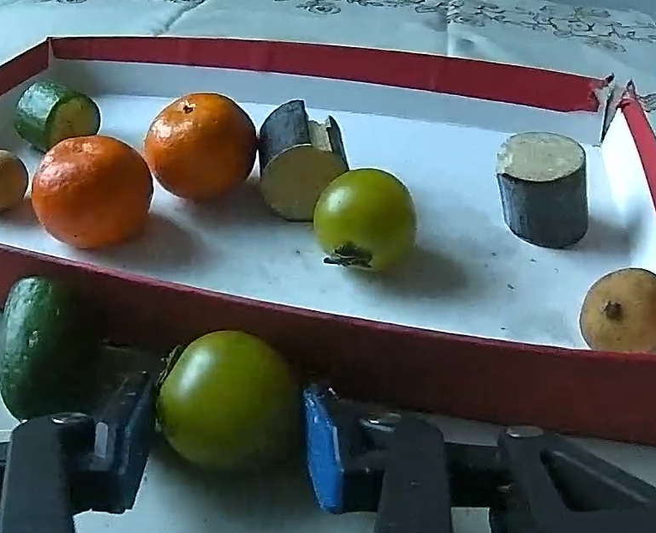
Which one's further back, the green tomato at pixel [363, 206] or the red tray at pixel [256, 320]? the green tomato
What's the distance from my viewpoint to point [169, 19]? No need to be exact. about 46 centimetres
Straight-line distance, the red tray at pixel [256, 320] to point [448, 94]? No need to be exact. about 19 centimetres
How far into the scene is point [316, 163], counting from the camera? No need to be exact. about 23 centimetres
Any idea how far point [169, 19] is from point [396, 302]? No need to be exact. about 35 centimetres
